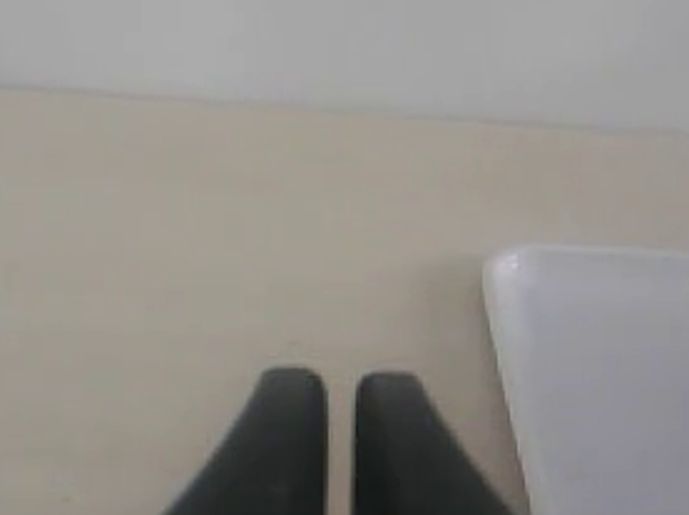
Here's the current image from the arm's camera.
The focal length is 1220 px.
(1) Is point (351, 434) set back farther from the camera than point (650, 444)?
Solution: no
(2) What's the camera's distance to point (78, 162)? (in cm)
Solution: 60.5
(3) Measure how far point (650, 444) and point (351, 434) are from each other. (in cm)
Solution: 38.3
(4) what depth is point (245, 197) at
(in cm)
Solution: 59.1
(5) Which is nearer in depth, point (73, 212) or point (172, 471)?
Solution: point (172, 471)
